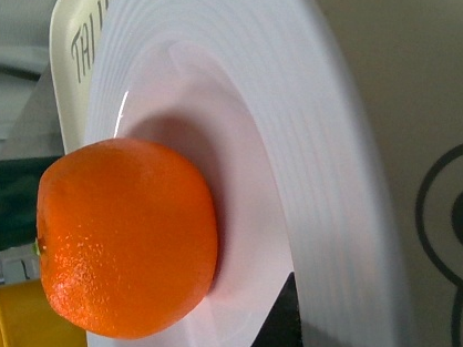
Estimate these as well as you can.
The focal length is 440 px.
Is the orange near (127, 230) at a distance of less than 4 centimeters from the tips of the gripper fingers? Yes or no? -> no
